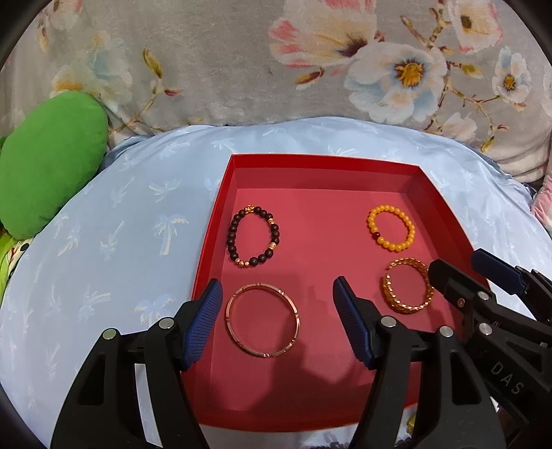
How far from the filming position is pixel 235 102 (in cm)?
35.3

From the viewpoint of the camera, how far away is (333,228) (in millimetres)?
216

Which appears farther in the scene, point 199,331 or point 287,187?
point 287,187

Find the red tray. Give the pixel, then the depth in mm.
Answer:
[324, 162], 229 mm

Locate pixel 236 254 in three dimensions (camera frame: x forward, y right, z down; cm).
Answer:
(18.7, -3.6, 2.7)

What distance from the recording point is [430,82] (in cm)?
26.2

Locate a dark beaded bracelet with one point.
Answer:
[253, 241]

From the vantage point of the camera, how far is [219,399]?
0.11m

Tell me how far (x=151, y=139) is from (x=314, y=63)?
0.33 meters

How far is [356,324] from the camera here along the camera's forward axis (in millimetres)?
77

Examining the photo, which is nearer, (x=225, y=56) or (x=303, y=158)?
(x=303, y=158)

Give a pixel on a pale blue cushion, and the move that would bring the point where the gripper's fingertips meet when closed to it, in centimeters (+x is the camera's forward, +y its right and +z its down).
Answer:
[121,225], offset (8.3, -19.3, -3.4)

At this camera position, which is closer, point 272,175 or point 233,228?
point 233,228

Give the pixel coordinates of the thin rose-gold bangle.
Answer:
(263, 319)

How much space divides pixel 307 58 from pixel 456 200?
0.34m

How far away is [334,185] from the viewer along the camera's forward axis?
9.88 inches

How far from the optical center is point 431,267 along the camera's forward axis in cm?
10.6

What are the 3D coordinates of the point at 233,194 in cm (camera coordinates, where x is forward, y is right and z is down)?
(23.2, -4.7, -3.3)

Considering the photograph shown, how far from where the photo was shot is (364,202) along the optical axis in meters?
0.24

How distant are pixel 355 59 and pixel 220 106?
0.880 feet

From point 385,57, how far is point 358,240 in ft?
1.08
